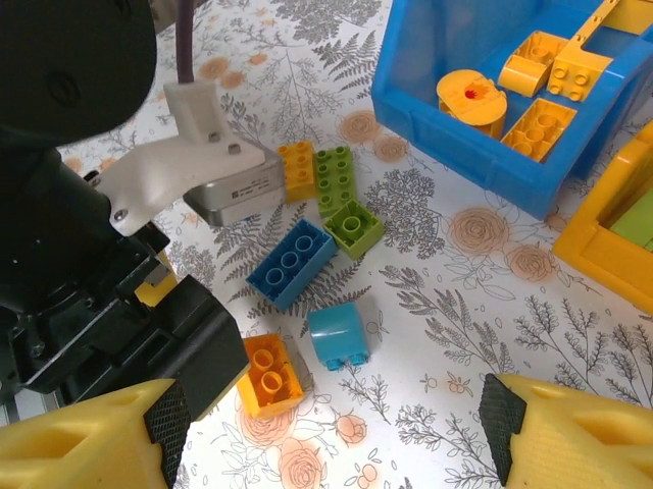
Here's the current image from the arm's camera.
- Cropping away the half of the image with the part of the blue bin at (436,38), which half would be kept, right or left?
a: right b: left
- b: left
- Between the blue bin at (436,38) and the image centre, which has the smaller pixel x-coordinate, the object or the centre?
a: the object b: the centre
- b: the centre
